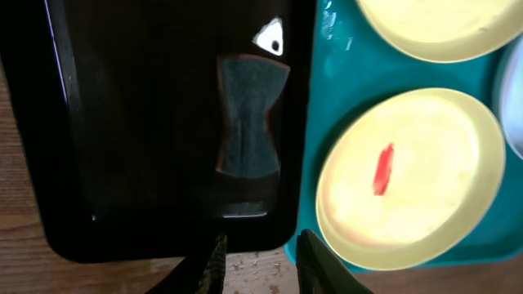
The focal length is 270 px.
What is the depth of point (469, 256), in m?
0.307
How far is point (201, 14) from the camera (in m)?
0.193
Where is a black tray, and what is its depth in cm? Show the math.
Location: (111, 73)
Edge pixels: (20, 131), (304, 131)
Apparent span = 304 - 20 = 284 px
Real span ≈ 18.7 cm
Distance = focal length · real span / apparent span = 270 · 18.7 / 284 = 17.8 cm
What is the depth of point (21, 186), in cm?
21.5
